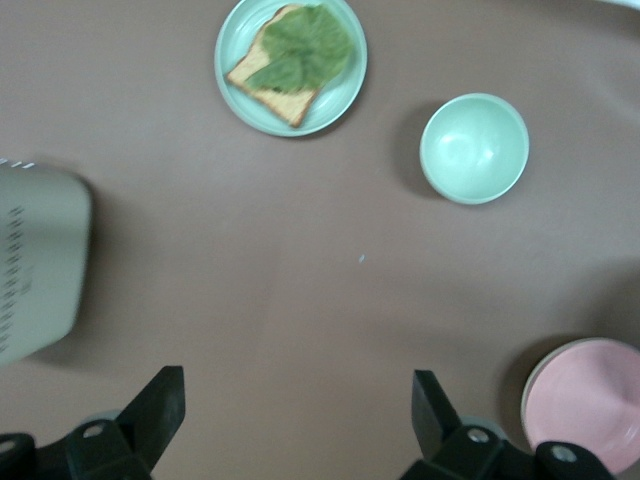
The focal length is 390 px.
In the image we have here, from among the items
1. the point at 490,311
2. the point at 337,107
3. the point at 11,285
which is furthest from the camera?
the point at 490,311

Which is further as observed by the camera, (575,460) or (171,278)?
(171,278)

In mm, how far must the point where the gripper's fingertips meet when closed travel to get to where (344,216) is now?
401

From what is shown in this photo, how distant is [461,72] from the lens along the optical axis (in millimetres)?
528

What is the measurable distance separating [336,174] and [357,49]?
0.17 m

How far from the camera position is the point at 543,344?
55.9 centimetres

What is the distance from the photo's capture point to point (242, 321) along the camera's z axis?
567 mm

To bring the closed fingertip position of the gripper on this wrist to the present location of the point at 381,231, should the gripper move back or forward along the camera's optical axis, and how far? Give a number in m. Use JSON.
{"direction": "forward", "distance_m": 0.386}

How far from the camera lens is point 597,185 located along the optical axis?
53.7 centimetres

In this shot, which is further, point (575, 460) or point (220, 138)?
point (220, 138)

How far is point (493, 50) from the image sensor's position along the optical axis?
52.4cm

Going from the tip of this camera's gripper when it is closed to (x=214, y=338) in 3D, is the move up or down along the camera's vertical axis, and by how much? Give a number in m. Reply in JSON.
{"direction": "down", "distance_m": 0.077}

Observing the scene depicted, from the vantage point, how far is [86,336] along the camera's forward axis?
575 millimetres

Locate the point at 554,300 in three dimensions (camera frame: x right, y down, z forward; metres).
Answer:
(0.332, 0.081, 0.553)

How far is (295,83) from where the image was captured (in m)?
0.50

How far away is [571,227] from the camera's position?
0.54m

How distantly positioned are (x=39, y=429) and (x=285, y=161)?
1.821ft

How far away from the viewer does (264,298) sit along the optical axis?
56.3cm

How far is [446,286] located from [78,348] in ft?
1.81

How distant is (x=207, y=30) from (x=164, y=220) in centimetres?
27.1

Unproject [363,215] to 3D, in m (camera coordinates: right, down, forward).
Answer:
(0.057, -0.041, 0.549)

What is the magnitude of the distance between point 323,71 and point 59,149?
39.2 centimetres

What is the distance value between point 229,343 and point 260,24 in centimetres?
44.9

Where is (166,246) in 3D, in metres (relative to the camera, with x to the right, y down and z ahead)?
(-0.227, 0.003, 0.560)

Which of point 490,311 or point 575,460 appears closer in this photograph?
point 575,460

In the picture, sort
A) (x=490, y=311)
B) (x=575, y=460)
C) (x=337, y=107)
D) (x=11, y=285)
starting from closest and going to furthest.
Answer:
(x=575, y=460) < (x=11, y=285) < (x=337, y=107) < (x=490, y=311)

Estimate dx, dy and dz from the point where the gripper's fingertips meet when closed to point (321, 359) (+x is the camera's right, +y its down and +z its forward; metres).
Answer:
(0.008, 0.107, 0.405)
